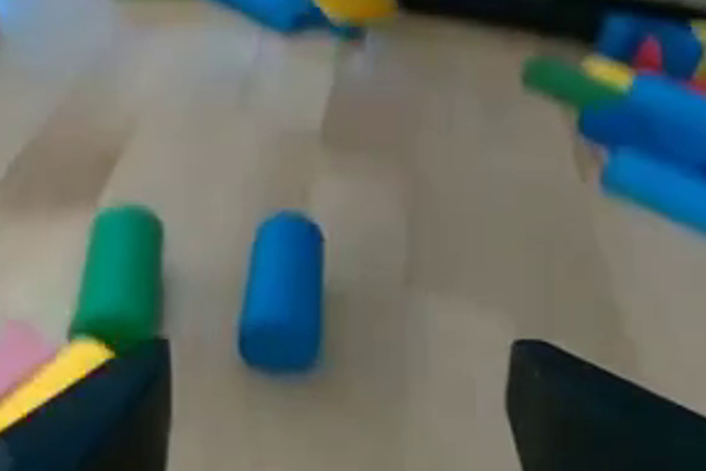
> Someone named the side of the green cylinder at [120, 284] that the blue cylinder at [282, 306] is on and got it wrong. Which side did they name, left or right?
left
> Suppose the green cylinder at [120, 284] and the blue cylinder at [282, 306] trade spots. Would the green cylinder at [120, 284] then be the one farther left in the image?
no
